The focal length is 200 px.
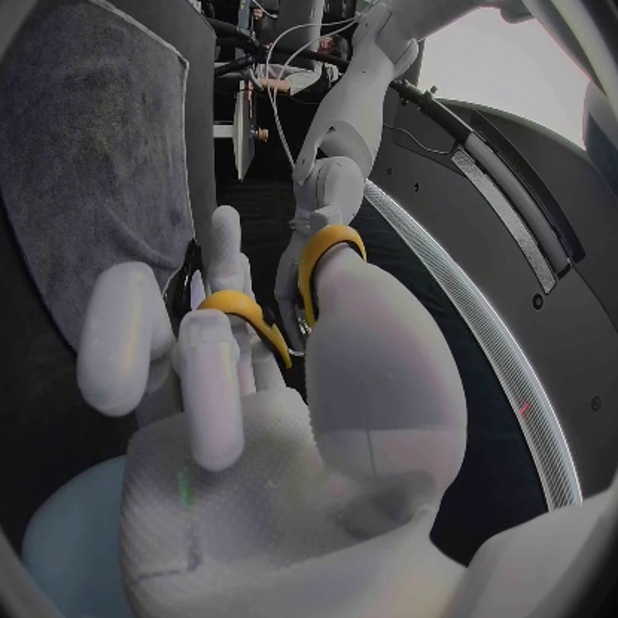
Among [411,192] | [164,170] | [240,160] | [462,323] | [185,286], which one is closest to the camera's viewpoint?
[164,170]

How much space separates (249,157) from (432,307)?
1.732 m

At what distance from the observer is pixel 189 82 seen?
0.226 metres

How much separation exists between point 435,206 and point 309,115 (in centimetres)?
176.3

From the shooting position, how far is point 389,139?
2.040 metres

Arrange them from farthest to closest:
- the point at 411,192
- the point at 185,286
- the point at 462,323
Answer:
the point at 411,192 → the point at 462,323 → the point at 185,286

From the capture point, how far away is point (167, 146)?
0.209 metres

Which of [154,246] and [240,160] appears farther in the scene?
[240,160]

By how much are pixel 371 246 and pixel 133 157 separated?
183.0 centimetres

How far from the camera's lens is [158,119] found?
0.564 feet

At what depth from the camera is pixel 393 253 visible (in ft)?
5.901

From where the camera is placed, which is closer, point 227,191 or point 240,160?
point 240,160

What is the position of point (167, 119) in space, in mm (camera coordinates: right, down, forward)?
(-202, -219, 192)

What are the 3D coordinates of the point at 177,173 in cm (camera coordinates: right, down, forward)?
(-21.2, -17.6, 25.3)

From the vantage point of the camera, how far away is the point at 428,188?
1612 millimetres

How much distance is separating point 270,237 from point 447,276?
151.6 centimetres

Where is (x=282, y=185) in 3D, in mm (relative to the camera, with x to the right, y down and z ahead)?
(-330, -1264, 2358)

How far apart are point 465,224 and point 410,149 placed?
94.8cm

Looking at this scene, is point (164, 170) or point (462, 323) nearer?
point (164, 170)

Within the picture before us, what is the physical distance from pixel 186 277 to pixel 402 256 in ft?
6.221

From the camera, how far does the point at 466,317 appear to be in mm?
1339

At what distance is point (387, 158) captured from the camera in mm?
2142

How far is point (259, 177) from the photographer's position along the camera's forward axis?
2376 mm
